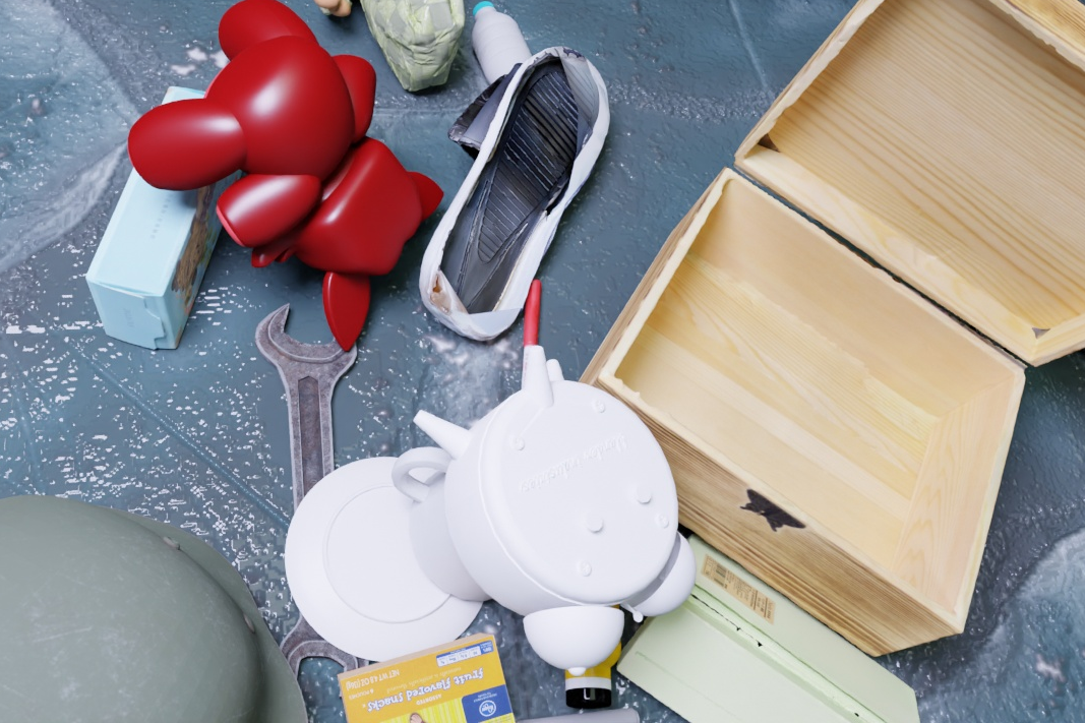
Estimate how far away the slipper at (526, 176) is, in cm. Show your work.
Edge pixels: (574, 51), (435, 318)
Actual size across the line of sight ~ 23.4 cm
Size in pixels = sqrt((574 - 435)**2 + (318 - 51)**2) = 301 px
Focal length ~ 930 px
Distance from the camera = focal length * actual size / size in pixels = 930 * 23.4 / 301 = 72.3 cm
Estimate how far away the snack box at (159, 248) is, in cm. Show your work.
Edge pixels: (231, 175), (166, 350)
Actual size across the line of sight ~ 13.0 cm
Size in pixels = sqrt((231 - 166)**2 + (350 - 175)**2) = 187 px
Distance from the camera = focal length * actual size / size in pixels = 930 * 13.0 / 187 = 64.7 cm
